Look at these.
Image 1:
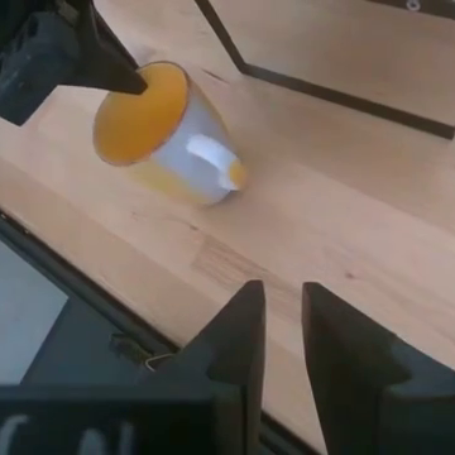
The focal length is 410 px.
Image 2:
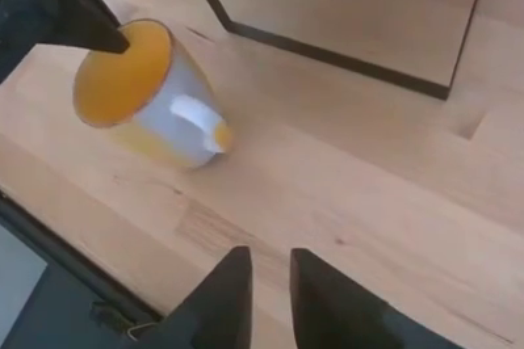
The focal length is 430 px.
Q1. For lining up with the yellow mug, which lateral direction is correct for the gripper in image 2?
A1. left

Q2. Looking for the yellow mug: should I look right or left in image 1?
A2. left

